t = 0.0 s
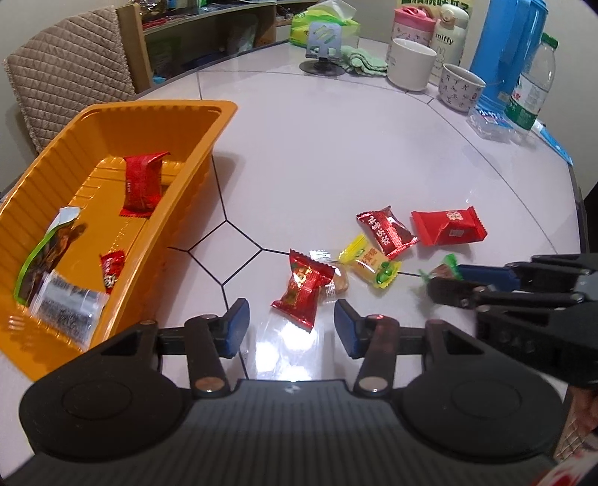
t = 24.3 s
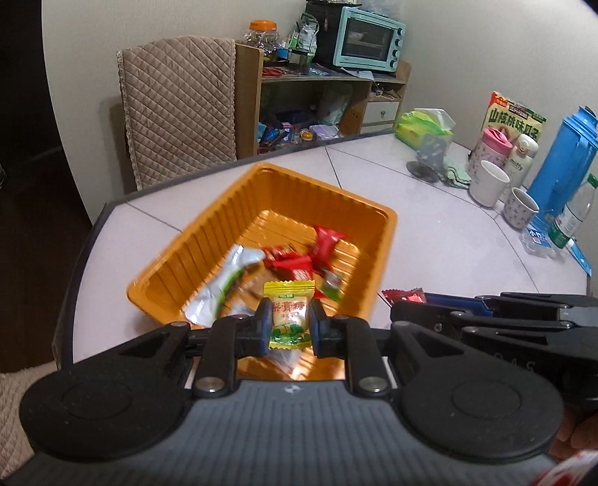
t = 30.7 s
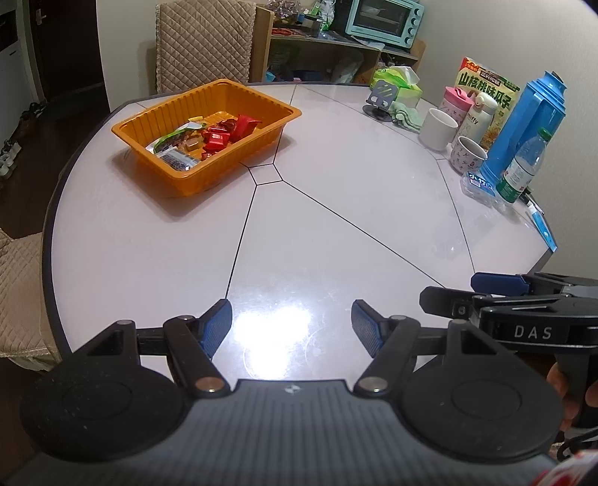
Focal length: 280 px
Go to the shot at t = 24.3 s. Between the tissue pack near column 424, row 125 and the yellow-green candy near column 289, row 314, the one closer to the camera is the yellow-green candy.
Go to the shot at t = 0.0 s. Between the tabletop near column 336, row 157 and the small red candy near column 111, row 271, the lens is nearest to the small red candy.
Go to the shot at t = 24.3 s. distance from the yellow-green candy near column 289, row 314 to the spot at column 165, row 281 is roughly 6.8 inches
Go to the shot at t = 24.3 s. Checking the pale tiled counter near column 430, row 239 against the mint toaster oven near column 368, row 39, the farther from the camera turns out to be the mint toaster oven.
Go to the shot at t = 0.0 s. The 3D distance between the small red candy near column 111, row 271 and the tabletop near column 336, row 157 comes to 9.9 inches.
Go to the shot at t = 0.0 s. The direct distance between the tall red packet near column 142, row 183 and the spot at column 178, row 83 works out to 12.3 inches.
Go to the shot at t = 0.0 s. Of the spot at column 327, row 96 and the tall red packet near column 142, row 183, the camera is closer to the tall red packet near column 142, row 183.
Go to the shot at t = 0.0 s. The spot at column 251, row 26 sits 38.1 inches from the camera.
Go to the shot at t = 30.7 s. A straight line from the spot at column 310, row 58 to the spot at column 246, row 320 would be 63.0 inches long.
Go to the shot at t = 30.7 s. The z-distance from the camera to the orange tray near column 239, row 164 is 18.1 inches.
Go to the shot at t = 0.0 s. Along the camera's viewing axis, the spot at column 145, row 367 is 2.4 inches out.
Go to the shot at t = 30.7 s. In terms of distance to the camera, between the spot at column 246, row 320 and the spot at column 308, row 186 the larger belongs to the spot at column 308, row 186.
